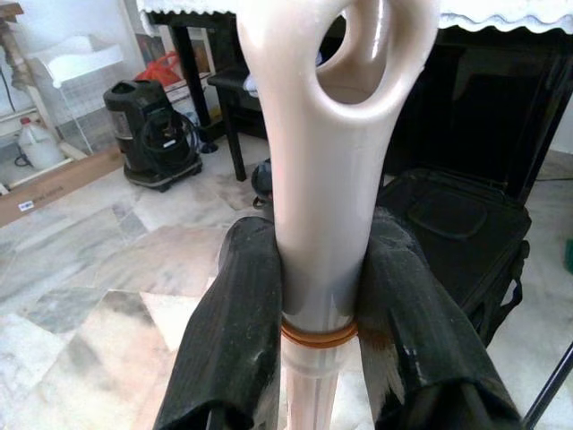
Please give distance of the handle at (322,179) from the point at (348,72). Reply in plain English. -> Straight line: 2.1 cm.
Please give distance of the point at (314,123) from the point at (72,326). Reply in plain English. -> Straight line: 122.7 cm.
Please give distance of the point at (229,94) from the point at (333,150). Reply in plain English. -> Straight line: 128.9 cm.
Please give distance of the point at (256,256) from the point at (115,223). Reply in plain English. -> Straight line: 148.0 cm.
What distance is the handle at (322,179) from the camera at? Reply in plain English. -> Somewhere near 6.5 cm.
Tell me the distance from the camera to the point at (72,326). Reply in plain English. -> 105.3 cm, roughly.
